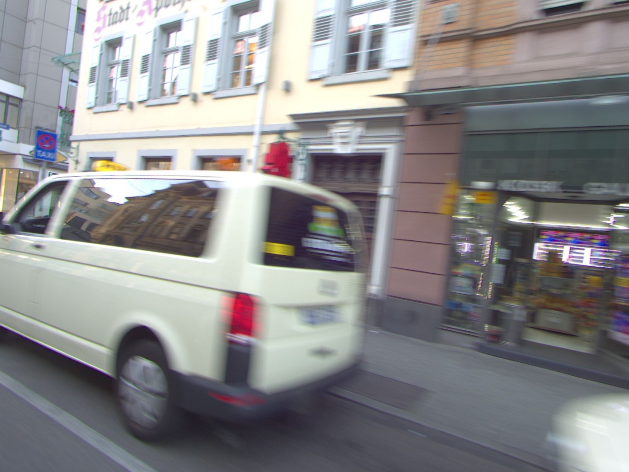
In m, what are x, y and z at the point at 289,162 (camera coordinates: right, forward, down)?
(-0.47, 7.66, -1.37)

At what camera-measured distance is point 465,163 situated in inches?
245

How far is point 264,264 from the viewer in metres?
2.56

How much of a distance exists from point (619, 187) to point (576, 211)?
465 cm

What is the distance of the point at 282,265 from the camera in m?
2.64

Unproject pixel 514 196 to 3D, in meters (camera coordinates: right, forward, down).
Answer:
(3.21, 6.07, -0.61)

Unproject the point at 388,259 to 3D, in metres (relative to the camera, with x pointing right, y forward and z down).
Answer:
(1.37, 7.07, 0.42)

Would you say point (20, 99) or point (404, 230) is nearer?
point (404, 230)

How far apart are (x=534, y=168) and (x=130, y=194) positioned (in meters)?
5.39

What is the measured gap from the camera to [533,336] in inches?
301

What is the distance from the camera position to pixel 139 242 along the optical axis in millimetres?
3198

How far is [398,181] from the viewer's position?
708 cm

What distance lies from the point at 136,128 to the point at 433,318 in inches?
396

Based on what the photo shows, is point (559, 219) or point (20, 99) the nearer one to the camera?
point (559, 219)

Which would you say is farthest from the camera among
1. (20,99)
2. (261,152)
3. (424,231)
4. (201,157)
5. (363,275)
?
(20,99)

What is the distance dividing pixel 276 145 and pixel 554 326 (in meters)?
6.59

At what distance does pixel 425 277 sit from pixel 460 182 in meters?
1.61

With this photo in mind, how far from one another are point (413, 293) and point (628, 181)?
3376mm

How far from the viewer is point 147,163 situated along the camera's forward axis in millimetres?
11693

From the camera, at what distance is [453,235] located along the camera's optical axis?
6.25m

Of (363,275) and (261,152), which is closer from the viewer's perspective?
(363,275)

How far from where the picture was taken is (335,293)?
314 centimetres

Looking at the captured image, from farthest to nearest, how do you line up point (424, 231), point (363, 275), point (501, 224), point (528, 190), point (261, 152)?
point (261, 152)
point (424, 231)
point (501, 224)
point (528, 190)
point (363, 275)
